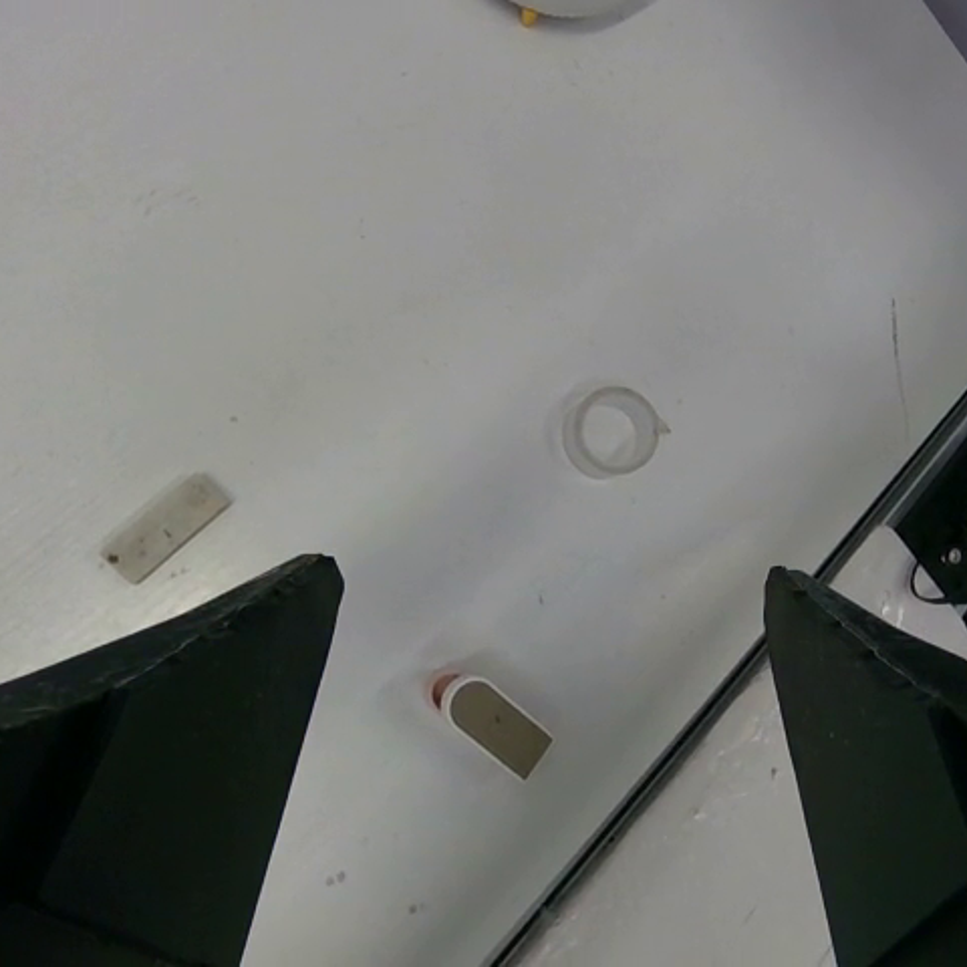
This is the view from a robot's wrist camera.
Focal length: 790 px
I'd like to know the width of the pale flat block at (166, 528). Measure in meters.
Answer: 0.026
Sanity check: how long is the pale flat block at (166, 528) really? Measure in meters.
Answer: 0.058
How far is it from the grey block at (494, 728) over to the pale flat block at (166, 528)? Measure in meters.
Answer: 0.177
